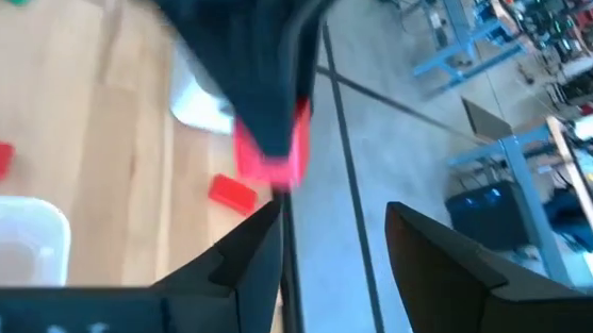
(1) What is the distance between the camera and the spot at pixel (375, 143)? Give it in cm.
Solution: 228.5 centimeters, roughly.
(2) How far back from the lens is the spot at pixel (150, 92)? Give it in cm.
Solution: Close to 42.7 centimeters.
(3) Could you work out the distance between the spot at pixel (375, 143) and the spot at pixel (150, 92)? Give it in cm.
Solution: 198.7 centimeters
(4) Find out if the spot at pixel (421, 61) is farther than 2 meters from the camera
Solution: yep
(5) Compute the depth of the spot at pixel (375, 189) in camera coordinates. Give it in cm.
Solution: The depth is 210.1 centimeters.
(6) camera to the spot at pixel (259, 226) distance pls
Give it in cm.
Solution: 8.8 centimeters, roughly.
